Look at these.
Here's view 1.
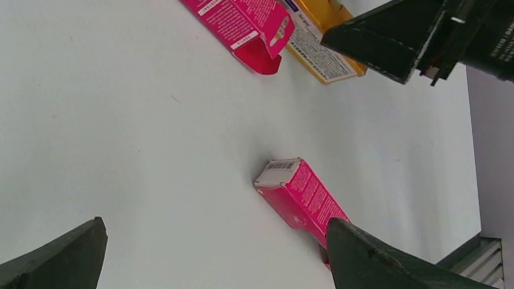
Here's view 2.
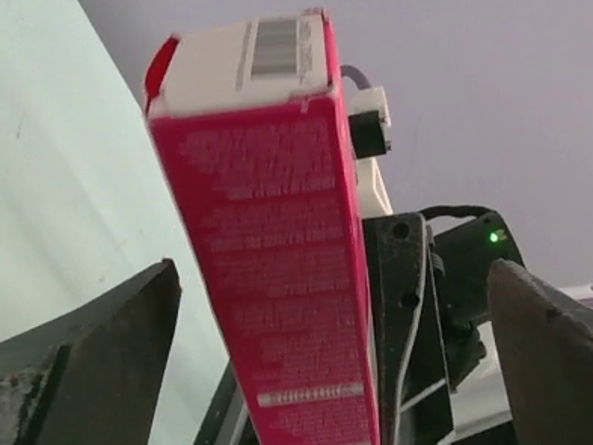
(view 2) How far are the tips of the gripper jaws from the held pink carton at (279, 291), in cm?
2.2 cm away.
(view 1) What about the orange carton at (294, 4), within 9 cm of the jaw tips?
No.
